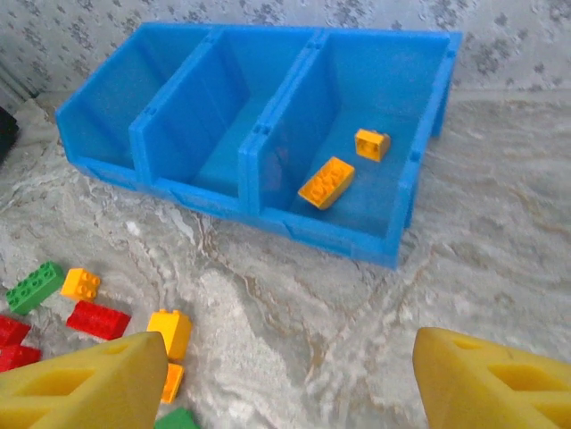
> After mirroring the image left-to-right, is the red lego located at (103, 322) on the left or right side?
right
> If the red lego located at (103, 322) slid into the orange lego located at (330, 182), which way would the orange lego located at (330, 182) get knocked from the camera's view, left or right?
right
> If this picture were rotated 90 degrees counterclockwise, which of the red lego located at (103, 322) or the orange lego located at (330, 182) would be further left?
the orange lego
